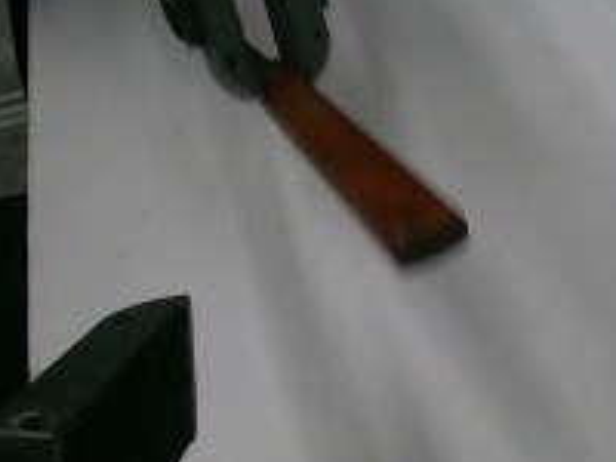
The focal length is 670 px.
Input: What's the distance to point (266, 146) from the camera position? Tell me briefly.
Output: Roughly 24.1 cm.
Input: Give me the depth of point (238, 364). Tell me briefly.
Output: About 19.1 cm.
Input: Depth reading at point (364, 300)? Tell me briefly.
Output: 19.7 cm, roughly.
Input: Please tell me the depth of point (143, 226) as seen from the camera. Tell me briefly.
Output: It's 22.9 cm away.
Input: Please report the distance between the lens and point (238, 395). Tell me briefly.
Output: About 18.6 cm.
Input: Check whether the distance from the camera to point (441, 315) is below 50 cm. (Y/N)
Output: Y
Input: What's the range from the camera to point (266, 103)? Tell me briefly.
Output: Approximately 19.3 cm.
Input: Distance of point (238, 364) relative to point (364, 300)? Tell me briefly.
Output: It's about 4.1 cm.
